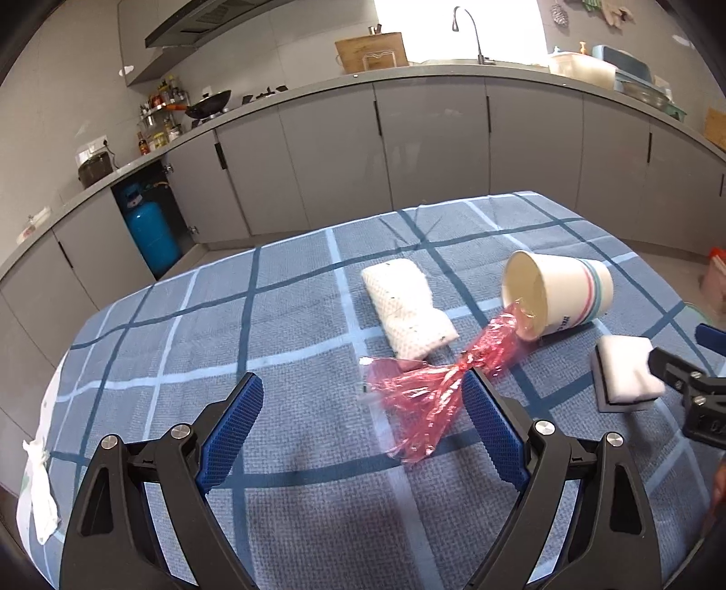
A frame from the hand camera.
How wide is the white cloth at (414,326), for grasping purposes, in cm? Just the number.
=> 4.6
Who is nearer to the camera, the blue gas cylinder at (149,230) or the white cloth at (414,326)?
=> white cloth
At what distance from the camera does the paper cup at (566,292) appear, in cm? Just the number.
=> 15.6
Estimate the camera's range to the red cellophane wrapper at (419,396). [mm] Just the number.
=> 144
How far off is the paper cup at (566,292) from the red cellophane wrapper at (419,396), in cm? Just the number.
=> 12.5
